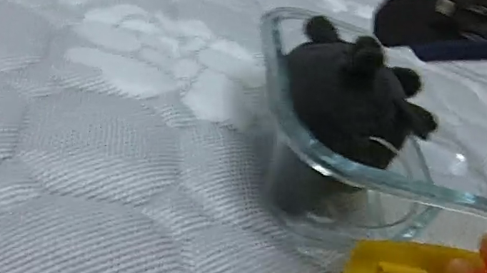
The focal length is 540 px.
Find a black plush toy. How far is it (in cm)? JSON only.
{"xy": [354, 103], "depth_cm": 23.8}
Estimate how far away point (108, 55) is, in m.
0.287
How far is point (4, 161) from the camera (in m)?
0.206
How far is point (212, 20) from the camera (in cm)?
36.3
